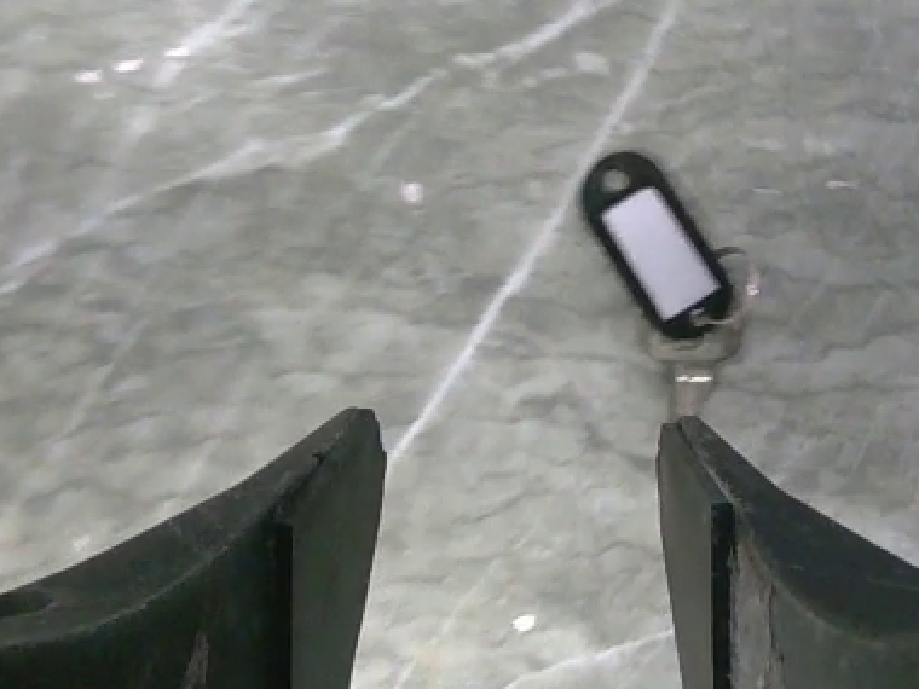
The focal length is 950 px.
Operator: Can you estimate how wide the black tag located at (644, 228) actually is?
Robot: Around 2.2 centimetres.
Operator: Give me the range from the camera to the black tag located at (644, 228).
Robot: Around 22.6 centimetres.
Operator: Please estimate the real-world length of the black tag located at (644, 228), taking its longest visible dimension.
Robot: Around 4.8 centimetres.
